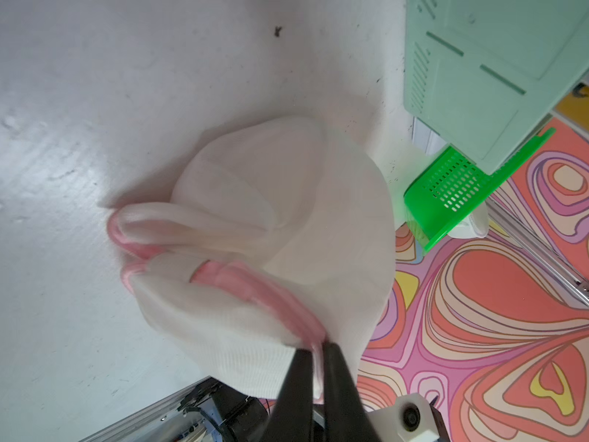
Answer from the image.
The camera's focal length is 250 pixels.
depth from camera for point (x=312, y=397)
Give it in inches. Around 2.8 inches.
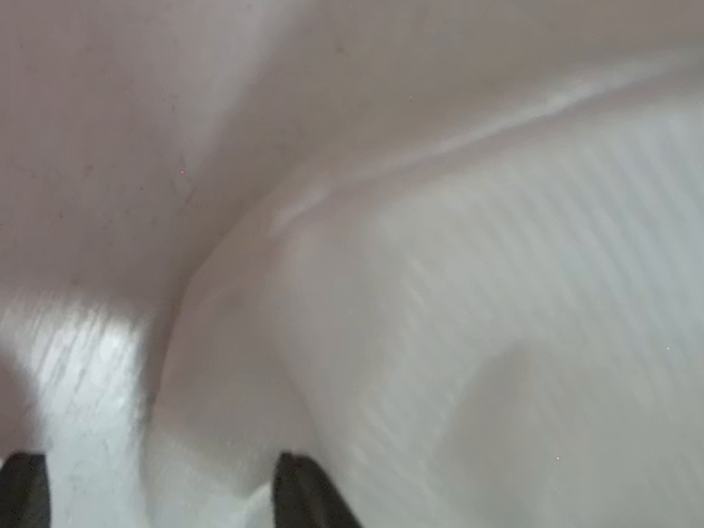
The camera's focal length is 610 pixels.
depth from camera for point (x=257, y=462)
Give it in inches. Around 4.7 inches.
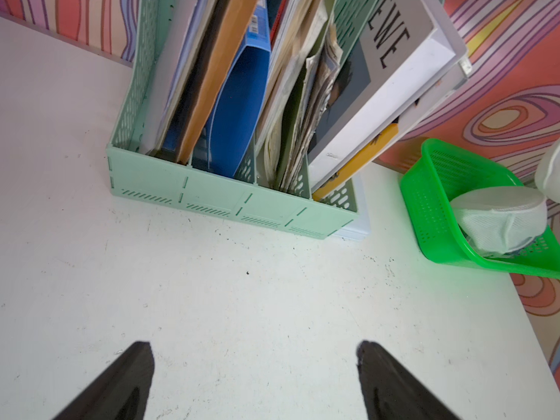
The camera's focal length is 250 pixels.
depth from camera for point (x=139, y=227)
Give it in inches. Around 11.9 inches.
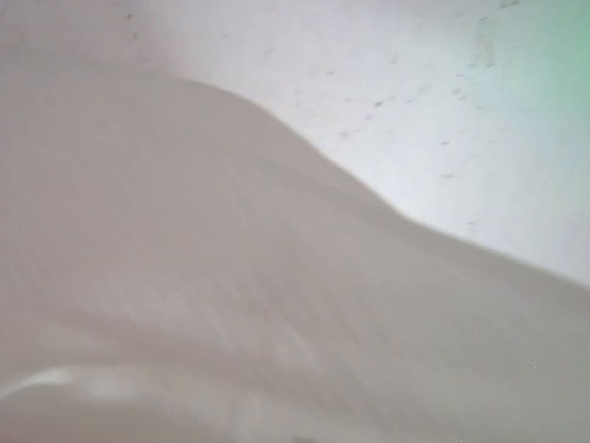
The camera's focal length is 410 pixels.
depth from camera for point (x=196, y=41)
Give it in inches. Around 5.0 inches.
